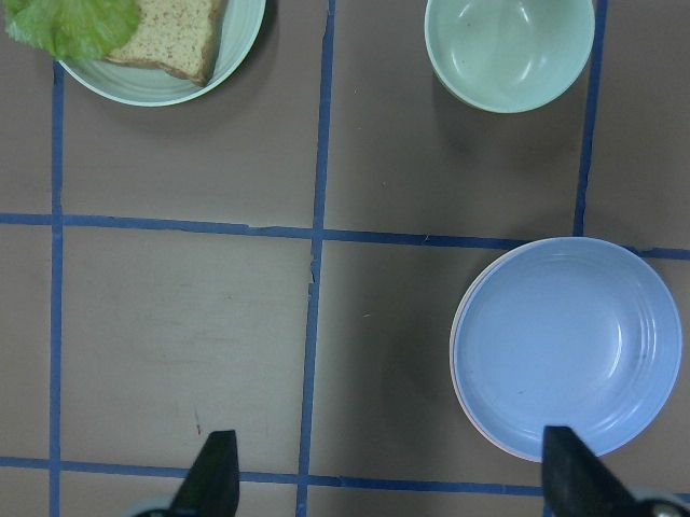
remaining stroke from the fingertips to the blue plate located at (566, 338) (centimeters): 30.5
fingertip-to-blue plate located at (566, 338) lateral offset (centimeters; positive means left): -19.3
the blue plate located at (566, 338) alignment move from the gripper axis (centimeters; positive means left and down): -19.3, 4.9
